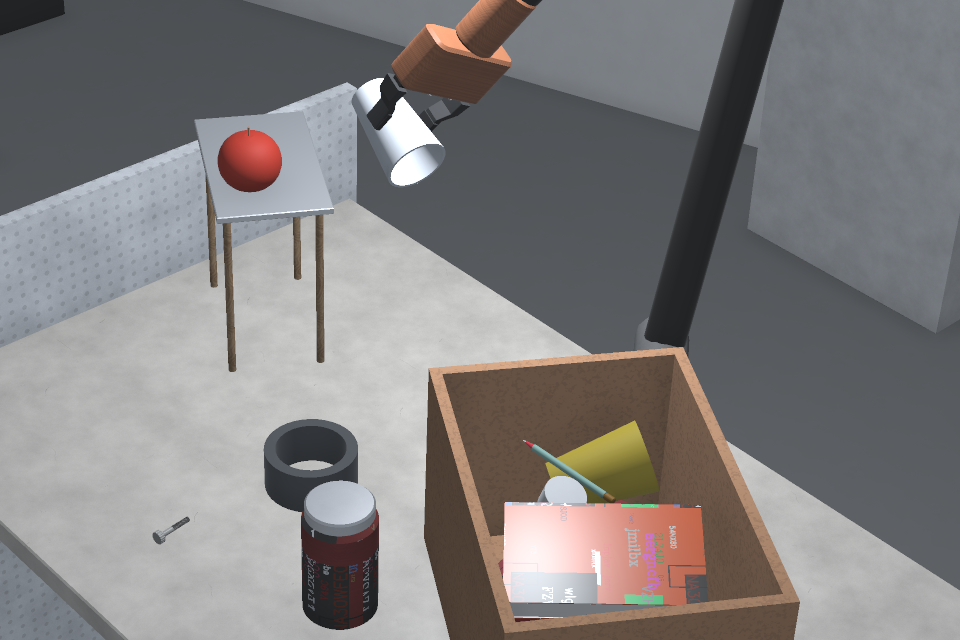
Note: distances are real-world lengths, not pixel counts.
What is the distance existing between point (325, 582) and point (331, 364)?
0.453 meters

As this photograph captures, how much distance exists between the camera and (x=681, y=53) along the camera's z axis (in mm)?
4481

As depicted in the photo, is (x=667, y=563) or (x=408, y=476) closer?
(x=667, y=563)

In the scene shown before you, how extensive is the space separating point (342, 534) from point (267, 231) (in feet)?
2.449

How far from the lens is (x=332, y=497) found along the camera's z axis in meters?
2.021

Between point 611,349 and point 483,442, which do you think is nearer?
point 483,442

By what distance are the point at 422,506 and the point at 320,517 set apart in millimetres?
249

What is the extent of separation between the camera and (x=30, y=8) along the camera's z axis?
4.821 m

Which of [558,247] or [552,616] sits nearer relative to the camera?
[552,616]

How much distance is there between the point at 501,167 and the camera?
4400 millimetres

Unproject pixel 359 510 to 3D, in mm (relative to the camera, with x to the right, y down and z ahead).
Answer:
(-116, 183, 2007)

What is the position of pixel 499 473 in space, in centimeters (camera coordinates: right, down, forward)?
(2.0, 15.7, 214.1)

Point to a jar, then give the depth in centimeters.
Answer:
[340,555], 200.5 centimeters

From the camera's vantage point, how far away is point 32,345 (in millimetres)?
2441

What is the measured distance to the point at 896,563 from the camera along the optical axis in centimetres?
218.1

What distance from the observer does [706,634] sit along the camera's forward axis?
5.916ft

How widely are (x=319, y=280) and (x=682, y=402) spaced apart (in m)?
0.495

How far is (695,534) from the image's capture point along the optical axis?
1959 mm

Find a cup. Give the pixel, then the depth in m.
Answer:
(399,139), 2.117 m
